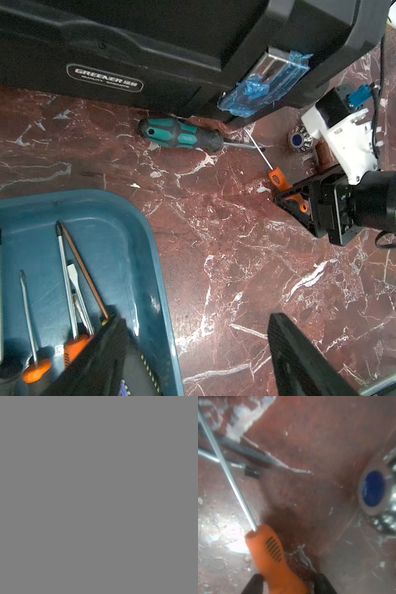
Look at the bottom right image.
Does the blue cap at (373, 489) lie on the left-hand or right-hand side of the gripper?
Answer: right
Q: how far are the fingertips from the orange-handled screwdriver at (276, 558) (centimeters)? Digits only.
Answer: 2.7
